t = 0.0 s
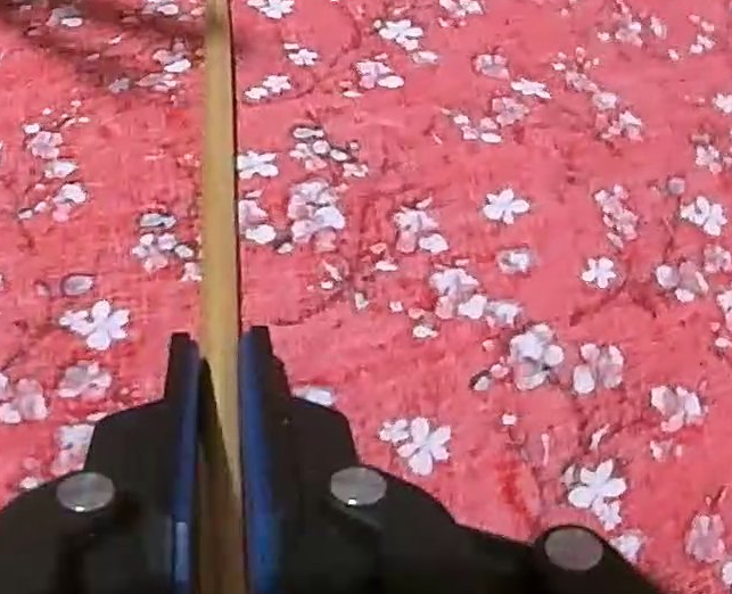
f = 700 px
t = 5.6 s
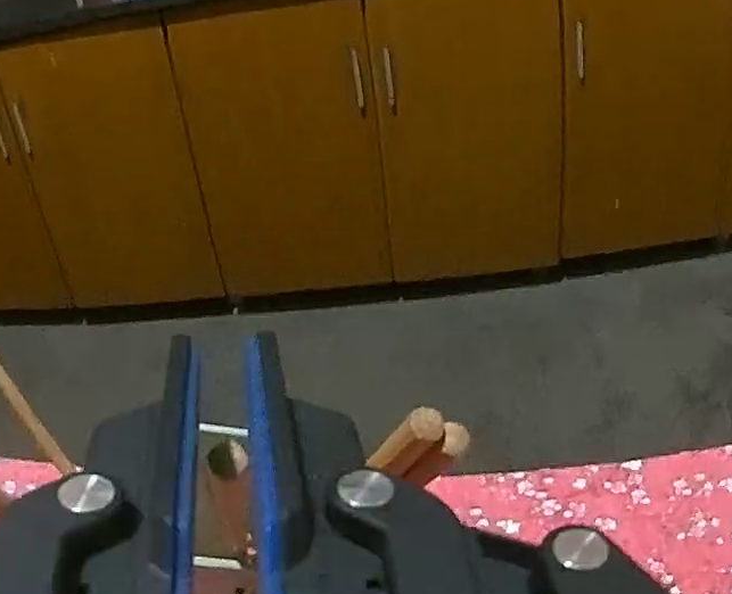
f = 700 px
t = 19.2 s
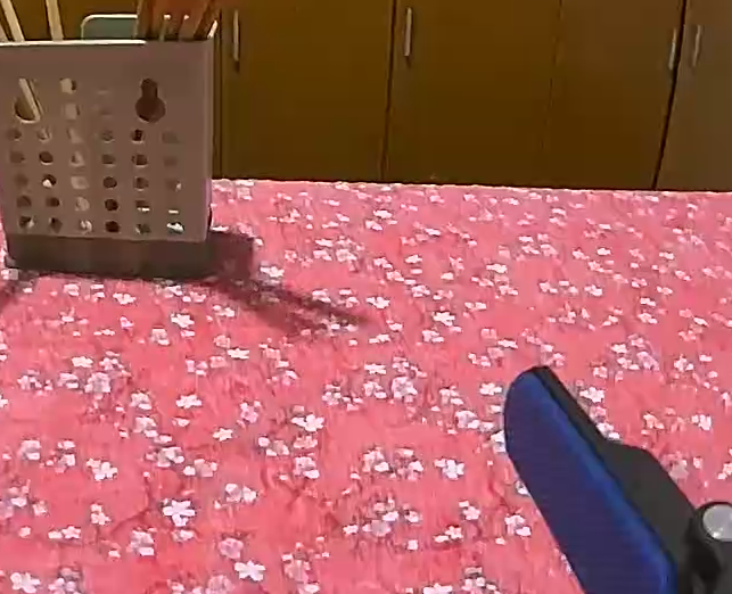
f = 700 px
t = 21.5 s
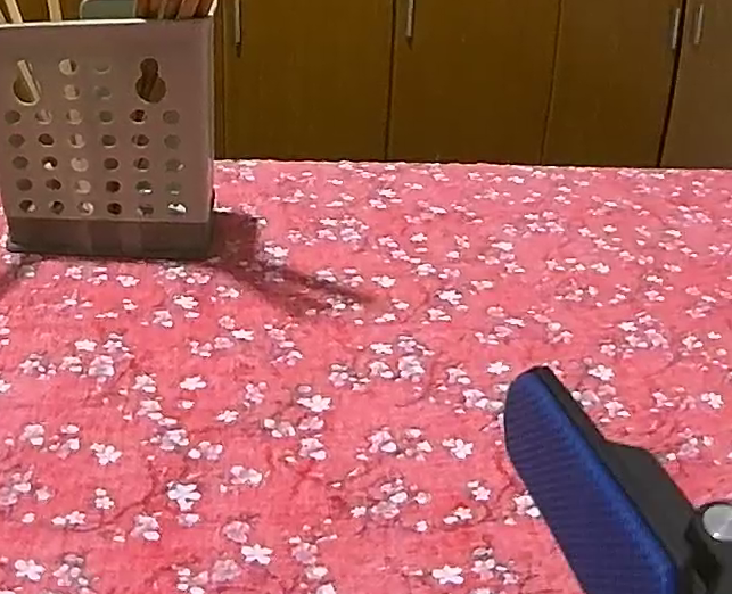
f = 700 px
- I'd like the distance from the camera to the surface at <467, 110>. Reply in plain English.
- Along the camera's viewing axis, the surface at <467, 110> is 1.635 metres out.
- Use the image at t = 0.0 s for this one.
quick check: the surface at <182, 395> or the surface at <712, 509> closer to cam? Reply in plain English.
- Between the surface at <182, 395> and the surface at <712, 509>, the one that comes first in depth is the surface at <182, 395>.
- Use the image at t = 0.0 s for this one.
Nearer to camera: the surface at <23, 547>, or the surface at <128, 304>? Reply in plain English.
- Looking at the surface at <23, 547> and the surface at <128, 304>, what sits nearer the lens is the surface at <23, 547>.
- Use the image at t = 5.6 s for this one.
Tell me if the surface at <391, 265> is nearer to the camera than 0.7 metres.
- nope
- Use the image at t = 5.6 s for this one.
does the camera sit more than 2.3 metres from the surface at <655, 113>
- nope
